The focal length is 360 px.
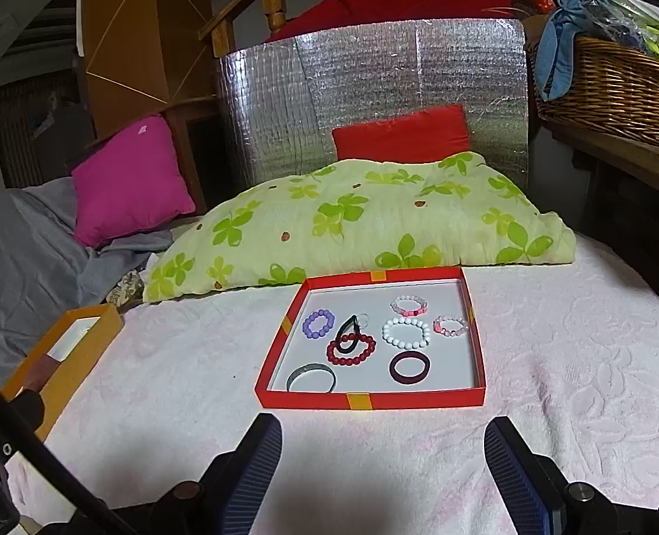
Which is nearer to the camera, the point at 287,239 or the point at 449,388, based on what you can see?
the point at 449,388

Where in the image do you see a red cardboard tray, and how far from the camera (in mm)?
(374, 400), 366 mm

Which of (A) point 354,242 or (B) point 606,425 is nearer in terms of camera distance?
(B) point 606,425

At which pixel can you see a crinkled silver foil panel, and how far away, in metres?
[374, 83], 1.033 metres

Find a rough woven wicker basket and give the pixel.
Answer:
(618, 87)

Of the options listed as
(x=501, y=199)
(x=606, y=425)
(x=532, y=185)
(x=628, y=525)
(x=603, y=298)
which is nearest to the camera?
(x=628, y=525)

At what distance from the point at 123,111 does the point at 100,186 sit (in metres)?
0.315

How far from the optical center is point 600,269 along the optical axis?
1.785ft

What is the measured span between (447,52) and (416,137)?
11.94 inches

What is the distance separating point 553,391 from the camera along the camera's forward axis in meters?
0.337

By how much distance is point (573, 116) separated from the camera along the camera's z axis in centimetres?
61.6

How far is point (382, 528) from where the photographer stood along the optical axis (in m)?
0.253

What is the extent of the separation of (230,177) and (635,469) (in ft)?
4.590

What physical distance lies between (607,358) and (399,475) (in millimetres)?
320

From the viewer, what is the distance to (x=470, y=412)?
34.2cm

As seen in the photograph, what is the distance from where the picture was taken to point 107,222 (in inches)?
34.74

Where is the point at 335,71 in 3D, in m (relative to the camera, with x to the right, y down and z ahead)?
(-0.003, -0.639, 1.041)

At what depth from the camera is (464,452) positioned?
30.0cm

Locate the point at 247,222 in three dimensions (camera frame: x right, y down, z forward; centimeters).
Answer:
(-16.9, -9.6, 72.7)

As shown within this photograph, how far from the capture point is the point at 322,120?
1.135m
